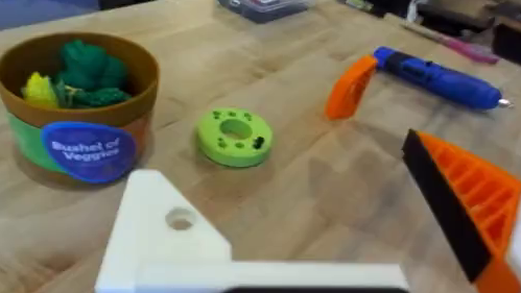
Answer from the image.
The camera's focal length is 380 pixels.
Nearer to camera: the bucket at 79,145, or the screwdriver at 451,83?
[A] the screwdriver
[B] the bucket
[B] the bucket
What's the depth of the lime-green disc at 235,136 in this frame?
[A] 1679 millimetres
[B] 235 millimetres
[C] 452 millimetres
[D] 871 millimetres
[C] 452 millimetres
distance the bucket at 79,145 and the lime-green disc at 235,136
[A] 192 millimetres
[B] 121 millimetres
[A] 192 millimetres
Would the lime-green disc at 235,136 go between two walls 100 millimetres apart?
[A] Yes
[B] No
[A] Yes
